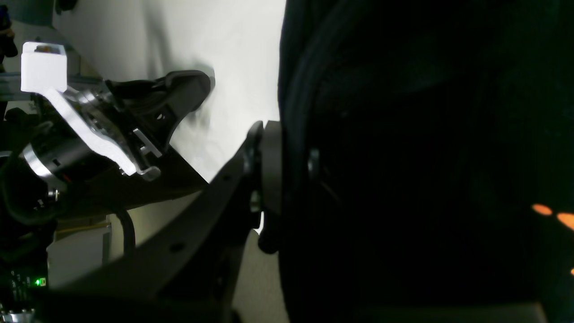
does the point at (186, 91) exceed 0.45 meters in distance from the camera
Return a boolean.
false
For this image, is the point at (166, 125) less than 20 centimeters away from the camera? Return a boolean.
false
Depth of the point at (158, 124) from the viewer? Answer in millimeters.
I'd say 278 millimeters.
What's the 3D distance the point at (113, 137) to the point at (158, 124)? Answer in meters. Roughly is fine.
Close to 0.05 meters.
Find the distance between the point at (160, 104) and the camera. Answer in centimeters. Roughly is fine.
Roughly 28 centimeters.
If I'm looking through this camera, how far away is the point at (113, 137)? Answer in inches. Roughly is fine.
10 inches.
